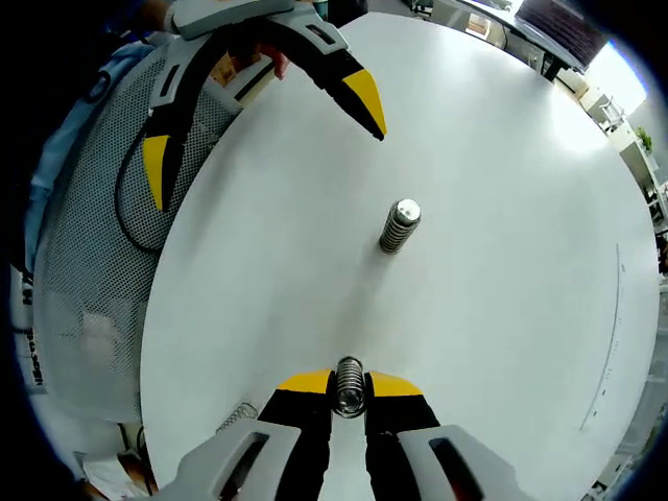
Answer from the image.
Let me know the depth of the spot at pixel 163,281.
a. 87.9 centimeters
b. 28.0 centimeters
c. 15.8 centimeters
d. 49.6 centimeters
c
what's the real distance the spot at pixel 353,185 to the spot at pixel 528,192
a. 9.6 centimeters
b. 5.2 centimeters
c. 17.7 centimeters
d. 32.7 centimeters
c
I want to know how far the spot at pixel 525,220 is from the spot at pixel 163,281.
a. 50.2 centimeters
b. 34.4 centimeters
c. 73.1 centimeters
b
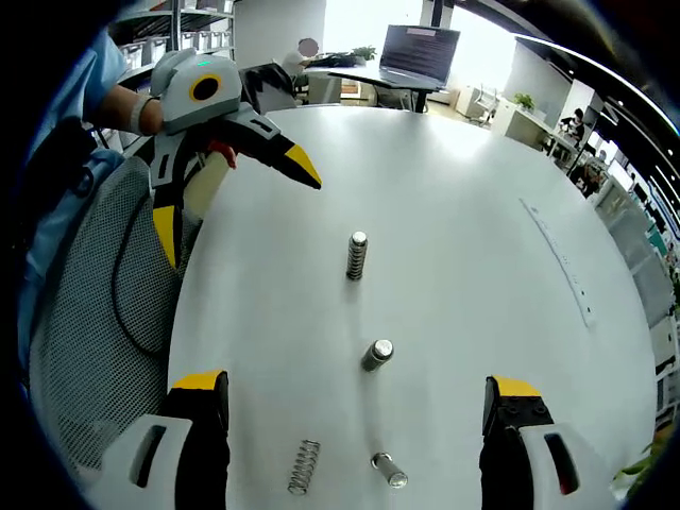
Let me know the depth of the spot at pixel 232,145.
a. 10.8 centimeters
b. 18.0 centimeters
b
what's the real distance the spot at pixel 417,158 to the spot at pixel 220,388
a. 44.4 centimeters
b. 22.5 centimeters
a
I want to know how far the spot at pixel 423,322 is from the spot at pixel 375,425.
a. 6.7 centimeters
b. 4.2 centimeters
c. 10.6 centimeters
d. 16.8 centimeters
c
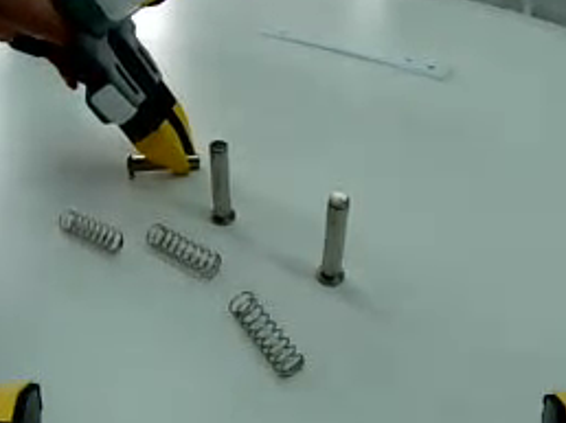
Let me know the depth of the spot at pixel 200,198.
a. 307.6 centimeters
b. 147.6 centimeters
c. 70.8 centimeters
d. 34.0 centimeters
d
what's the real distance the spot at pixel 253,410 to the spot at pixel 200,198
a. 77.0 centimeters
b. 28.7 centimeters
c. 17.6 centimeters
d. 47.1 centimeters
c
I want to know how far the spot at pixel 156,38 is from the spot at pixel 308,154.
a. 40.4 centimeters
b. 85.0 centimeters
a
